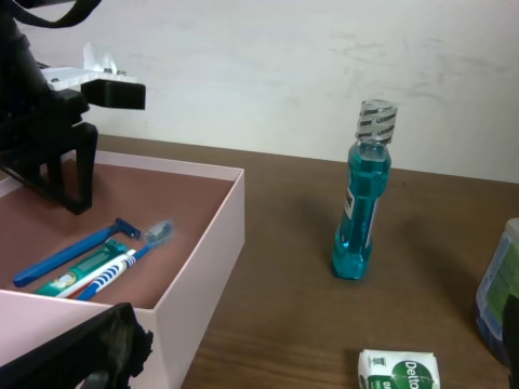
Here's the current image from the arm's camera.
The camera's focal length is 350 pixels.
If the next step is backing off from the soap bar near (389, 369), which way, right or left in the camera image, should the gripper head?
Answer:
left
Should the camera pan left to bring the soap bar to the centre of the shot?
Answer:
no
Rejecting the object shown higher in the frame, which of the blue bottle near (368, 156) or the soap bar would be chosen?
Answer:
the soap bar
